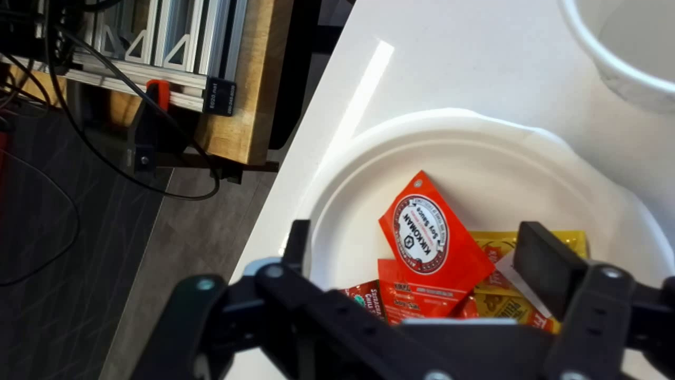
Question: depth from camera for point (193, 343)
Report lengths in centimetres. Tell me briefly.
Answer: Point (193, 343) lies at roughly 8.6 centimetres from the camera.

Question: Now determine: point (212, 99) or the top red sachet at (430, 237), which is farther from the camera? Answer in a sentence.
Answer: Between point (212, 99) and the top red sachet at (430, 237), the more distant from the lens is point (212, 99).

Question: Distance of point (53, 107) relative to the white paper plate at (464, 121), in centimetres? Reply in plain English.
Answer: Straight-line distance, the white paper plate at (464, 121) to point (53, 107): 67.6 centimetres.

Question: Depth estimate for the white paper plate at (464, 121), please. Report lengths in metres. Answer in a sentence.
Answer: From where the picture was taken, the white paper plate at (464, 121) is about 0.211 metres away.

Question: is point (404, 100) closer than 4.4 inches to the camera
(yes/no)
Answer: no

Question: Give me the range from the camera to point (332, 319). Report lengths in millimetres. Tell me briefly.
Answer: The camera is separated from point (332, 319) by 87 millimetres.

